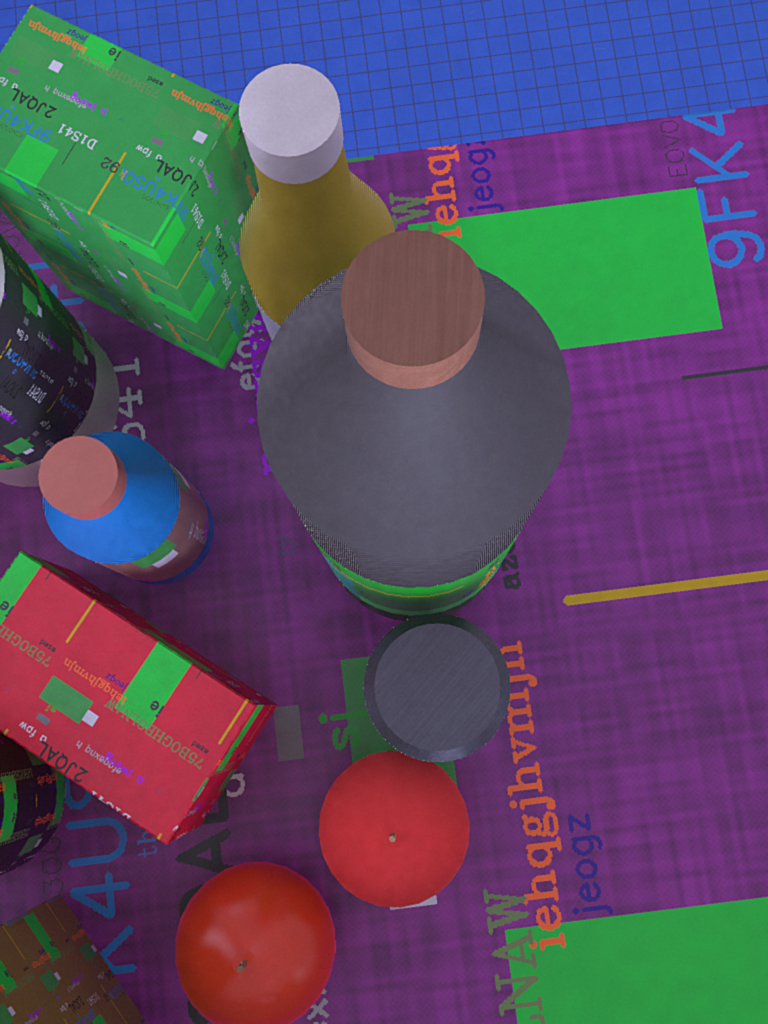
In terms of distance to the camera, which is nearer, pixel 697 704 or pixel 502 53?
pixel 697 704

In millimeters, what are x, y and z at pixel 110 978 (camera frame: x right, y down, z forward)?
(-125, 213, 490)

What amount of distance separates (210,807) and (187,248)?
25.4 cm

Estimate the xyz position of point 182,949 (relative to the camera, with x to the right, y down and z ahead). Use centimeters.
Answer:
(-8.4, 18.3, 44.8)

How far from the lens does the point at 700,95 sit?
4.437 ft

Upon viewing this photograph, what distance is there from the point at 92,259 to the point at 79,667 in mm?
175

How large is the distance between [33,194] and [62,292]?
145 mm

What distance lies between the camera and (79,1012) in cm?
44.1

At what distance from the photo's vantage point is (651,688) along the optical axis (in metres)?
0.51

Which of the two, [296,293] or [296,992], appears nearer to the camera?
[296,293]

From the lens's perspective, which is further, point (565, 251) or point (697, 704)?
point (565, 251)

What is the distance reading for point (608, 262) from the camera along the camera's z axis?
0.55m

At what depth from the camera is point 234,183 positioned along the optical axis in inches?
17.37

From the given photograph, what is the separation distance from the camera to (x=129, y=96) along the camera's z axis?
409mm

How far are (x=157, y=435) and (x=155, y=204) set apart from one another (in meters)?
0.16

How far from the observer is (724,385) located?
0.54 meters

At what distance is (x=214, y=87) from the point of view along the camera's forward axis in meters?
1.37
